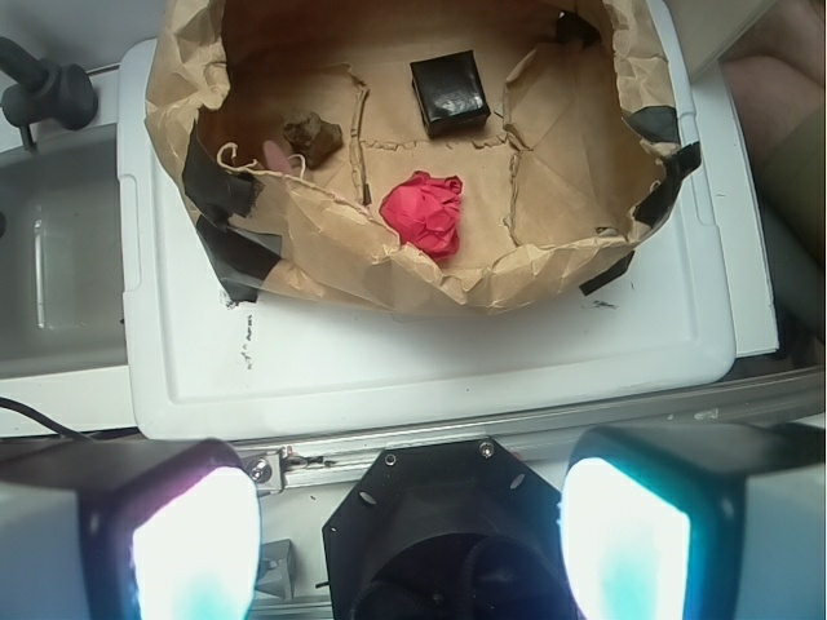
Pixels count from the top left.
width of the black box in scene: 4.2 centimetres.
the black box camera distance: 26.9 centimetres.
